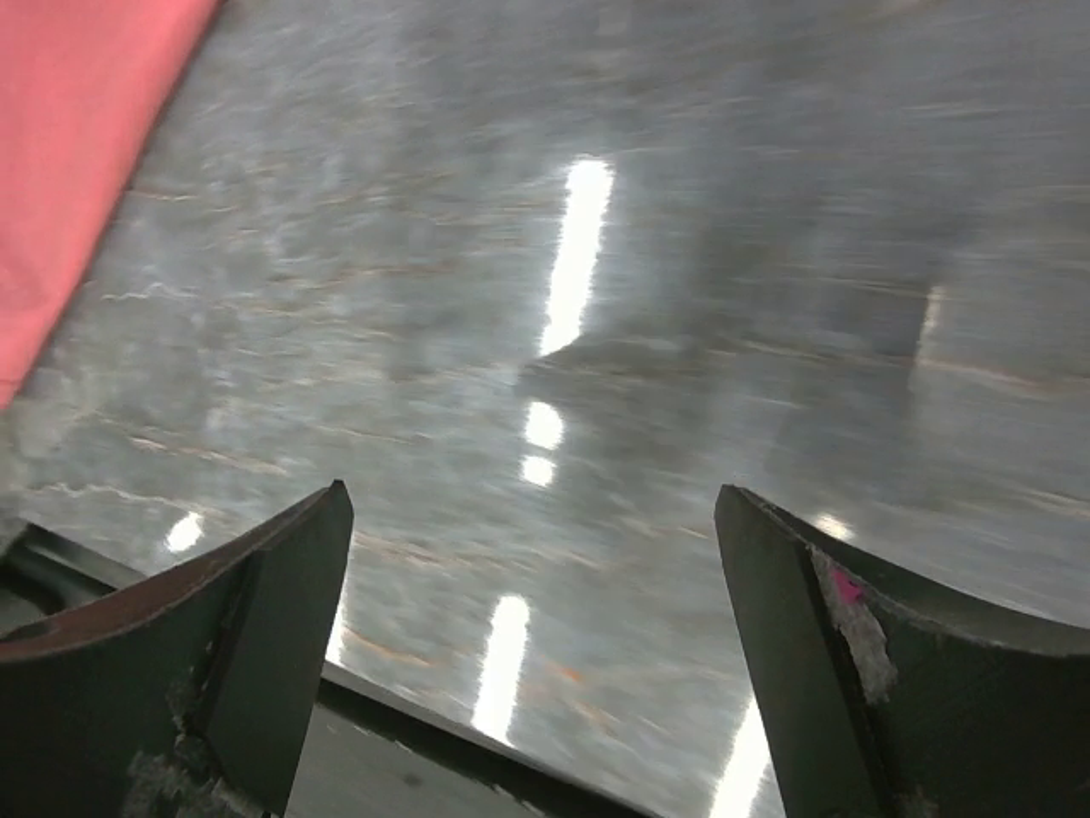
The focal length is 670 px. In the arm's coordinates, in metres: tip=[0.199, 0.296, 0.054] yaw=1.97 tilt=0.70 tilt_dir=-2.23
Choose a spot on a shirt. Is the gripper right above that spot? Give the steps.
Shirt: at (79, 154)
Where the gripper would land: (593, 446)
Offset right in the picture ≈ -0.177 m
Offset up in the picture ≈ 0.083 m
Picture right, in the arm's axes = (cos(yaw), sin(yaw)) = (cos(1.97), sin(1.97)) = (-0.389, 0.921)
Picture up, in the arm's axes = (-sin(yaw), cos(yaw)) = (-0.921, -0.389)
Move = offset right * picture right + offset up * picture up = -0.177 * (-0.389, 0.921) + 0.083 * (-0.921, -0.389) = (-0.008, -0.195) m
Goal = tip + move = (0.199, 0.296) + (-0.008, -0.195) = (0.191, 0.101) m
Length of the move = sqrt((-0.008)^2 + (-0.195)^2) = 0.195 m
Lined up (within 0.02 m)? 0.195 >= 0.02, so no
